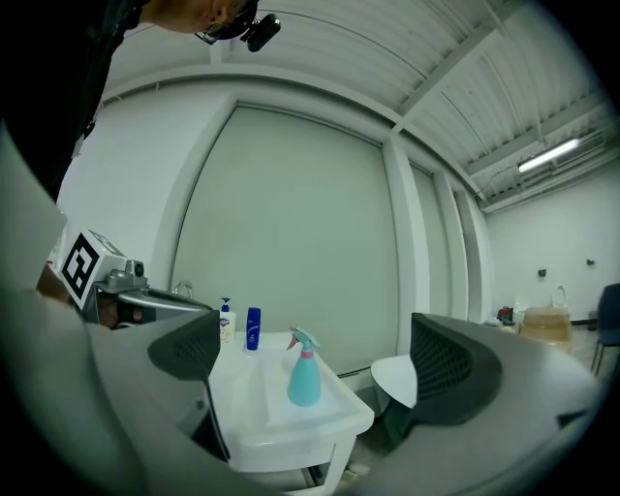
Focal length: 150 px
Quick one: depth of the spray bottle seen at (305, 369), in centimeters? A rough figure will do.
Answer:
28 cm
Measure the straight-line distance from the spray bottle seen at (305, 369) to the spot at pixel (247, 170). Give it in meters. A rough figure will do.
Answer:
1.06 m
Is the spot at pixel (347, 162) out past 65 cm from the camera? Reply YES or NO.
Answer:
YES
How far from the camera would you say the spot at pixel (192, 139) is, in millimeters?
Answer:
629 mm
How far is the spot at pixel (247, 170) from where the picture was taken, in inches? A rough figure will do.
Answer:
34 in
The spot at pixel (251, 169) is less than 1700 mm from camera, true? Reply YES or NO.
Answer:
YES
